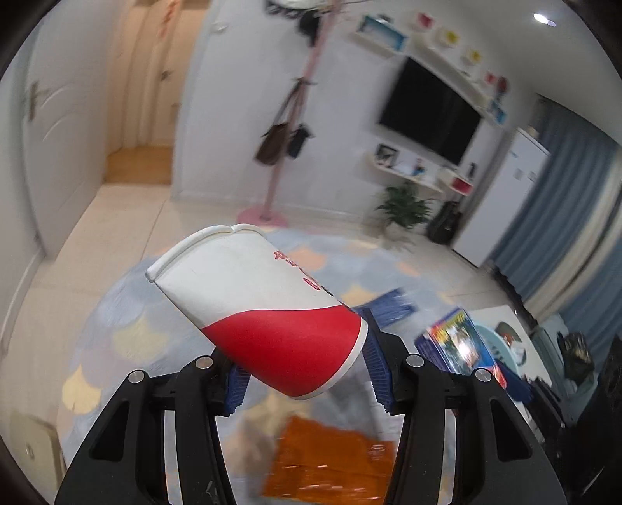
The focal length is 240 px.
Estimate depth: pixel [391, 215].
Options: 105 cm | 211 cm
211 cm
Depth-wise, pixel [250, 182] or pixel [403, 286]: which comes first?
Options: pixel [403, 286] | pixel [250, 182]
pixel [403, 286]
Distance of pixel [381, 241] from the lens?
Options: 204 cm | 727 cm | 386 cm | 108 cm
204 cm
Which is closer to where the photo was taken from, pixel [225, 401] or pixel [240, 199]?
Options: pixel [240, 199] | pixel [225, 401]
pixel [225, 401]
